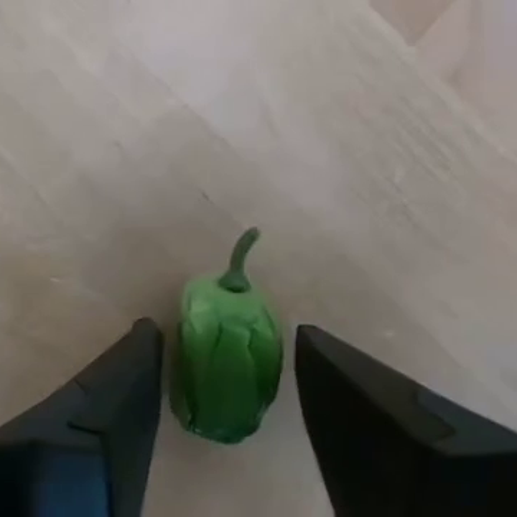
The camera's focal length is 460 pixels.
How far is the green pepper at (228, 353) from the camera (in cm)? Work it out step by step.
Actual size: about 4.7 cm
Endpoints: (217, 442), (245, 232)
Size in the image = sqrt((245 - 217)^2 + (442 - 232)^2) = 212 px
Distance from the camera = focal length * actual size / size in the image = 460 * 4.7 / 212 = 10.2 cm
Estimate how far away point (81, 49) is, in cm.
10.6
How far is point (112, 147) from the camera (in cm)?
10.9
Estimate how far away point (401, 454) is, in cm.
6.4
